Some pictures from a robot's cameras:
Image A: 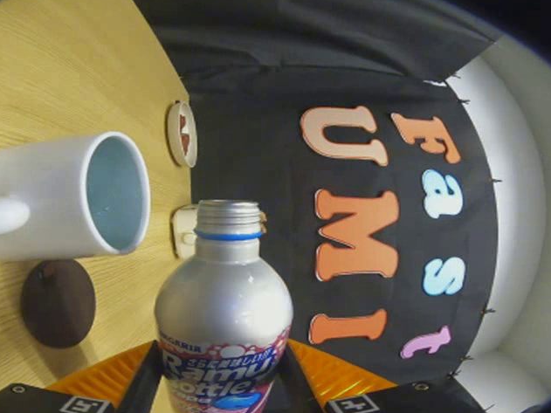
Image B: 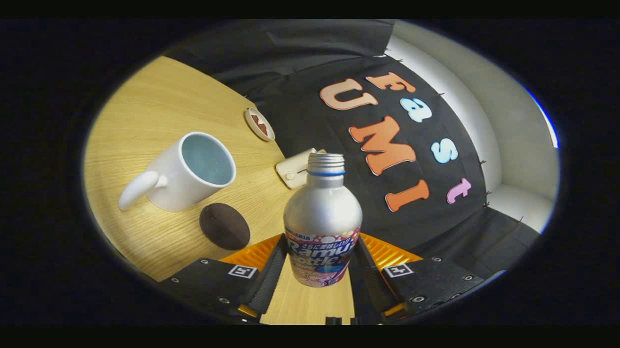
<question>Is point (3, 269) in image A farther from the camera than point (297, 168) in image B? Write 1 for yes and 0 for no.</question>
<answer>0</answer>
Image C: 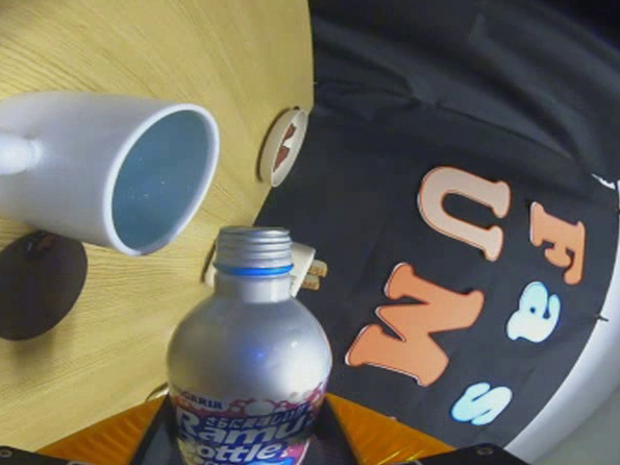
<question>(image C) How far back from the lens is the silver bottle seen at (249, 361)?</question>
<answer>About 0.098 meters</answer>
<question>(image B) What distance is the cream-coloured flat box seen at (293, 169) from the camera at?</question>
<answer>About 0.654 meters</answer>
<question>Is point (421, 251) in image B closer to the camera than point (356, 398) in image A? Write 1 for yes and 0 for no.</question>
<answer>0</answer>
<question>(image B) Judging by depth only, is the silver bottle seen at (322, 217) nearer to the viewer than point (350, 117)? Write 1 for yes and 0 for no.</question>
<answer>1</answer>
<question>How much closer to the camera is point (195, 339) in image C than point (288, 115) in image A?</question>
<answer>0.669 meters</answer>
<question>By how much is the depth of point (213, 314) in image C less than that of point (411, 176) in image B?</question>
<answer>0.663 meters</answer>
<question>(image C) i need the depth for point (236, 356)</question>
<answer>About 0.098 meters</answer>
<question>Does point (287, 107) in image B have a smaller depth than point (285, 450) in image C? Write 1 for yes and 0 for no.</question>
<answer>0</answer>
